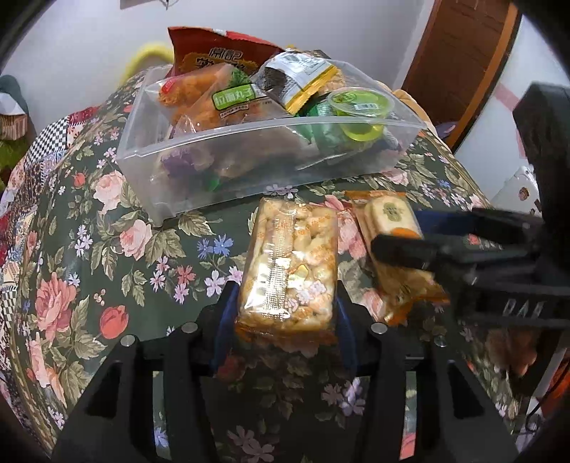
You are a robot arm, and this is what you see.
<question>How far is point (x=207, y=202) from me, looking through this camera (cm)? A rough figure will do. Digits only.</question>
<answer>16</answer>
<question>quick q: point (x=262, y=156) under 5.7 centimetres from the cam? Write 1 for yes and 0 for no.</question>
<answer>0</answer>
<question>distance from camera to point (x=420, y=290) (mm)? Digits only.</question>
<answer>104</answer>
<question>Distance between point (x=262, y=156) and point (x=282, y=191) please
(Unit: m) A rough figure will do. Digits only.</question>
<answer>0.05</answer>
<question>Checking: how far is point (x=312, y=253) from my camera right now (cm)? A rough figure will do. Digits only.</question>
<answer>11</answer>
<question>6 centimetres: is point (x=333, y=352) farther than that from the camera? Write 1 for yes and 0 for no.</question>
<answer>1</answer>
